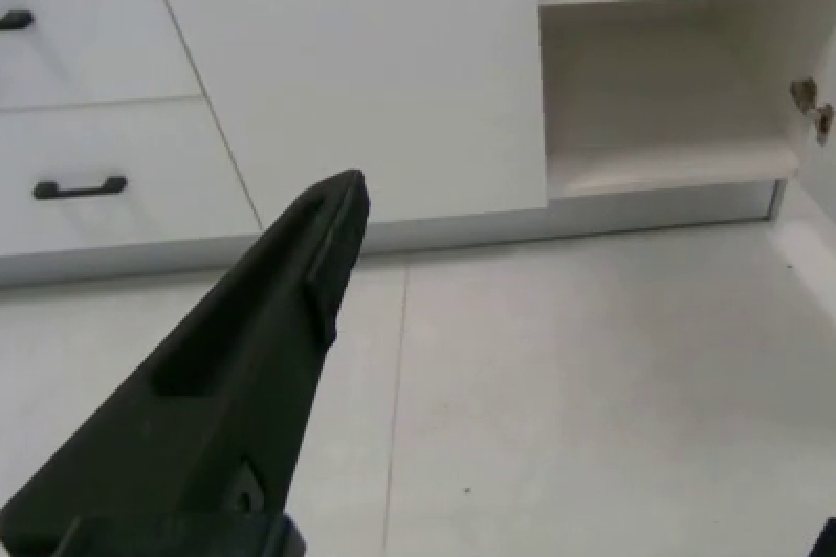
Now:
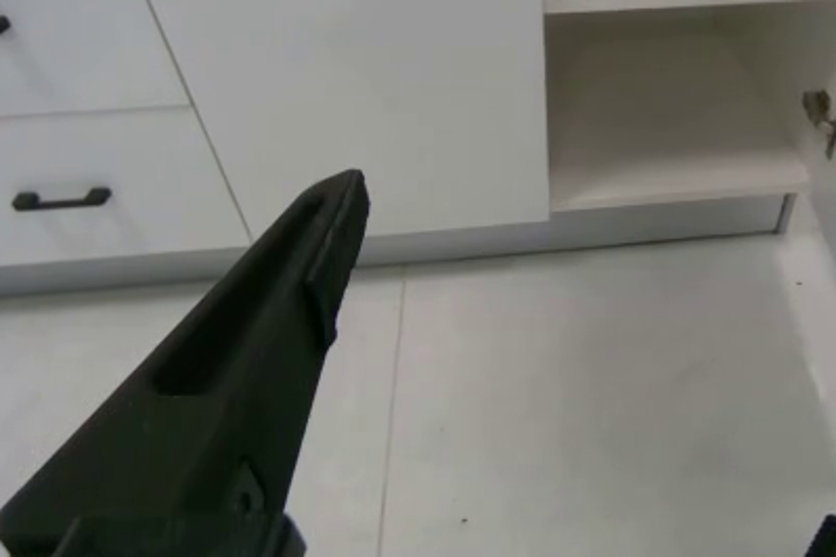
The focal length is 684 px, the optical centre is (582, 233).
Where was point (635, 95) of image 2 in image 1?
[630, 87]
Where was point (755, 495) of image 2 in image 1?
[747, 464]
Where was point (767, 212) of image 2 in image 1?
[759, 198]
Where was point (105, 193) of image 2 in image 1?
[121, 182]
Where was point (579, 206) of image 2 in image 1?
[575, 193]
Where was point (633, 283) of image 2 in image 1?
[629, 267]
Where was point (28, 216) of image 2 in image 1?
[47, 204]
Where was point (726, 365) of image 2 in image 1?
[718, 343]
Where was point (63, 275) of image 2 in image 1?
[79, 264]
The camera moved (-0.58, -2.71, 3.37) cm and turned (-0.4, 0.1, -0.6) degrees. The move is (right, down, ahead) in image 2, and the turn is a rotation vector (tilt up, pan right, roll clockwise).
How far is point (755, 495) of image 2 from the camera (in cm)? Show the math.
Same point in image 1: (747, 464)
Lens distortion: small
Without the rotation = (747, 464) rotated by (0.4, -0.1, 0.6) degrees = (743, 460)
Disparity in y = 460 - 495 = -35 px
Pixels from centre = 460 - 233 = 227 px
Depth = (focal length × move down - pixels from centre × move ahead) / disparity = (684 × (-2.71) - 227 × 3.37) / (-35) = (-1853.64 - 764.99) / (-35) = -2618.63 / (-35) = 74.8 cm
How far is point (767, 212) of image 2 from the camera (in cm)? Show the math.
Same point in image 1: (759, 198)
Lens distortion: small
Without the rotation = (759, 198) rotated by (0.4, -0.1, 0.6) degrees = (758, 195)
Disparity in y = 195 - 212 = -17 px
Pixels from centre = 195 - 233 = -38 px
Depth = (focal length × move down - pixels from centre × move ahead) / disparity = (684 × (-2.71) - (-38) × 3.37) / (-17) = (-1853.64 - (-128.06)) / (-17) = -1725.58 / (-17) = 101.5 cm
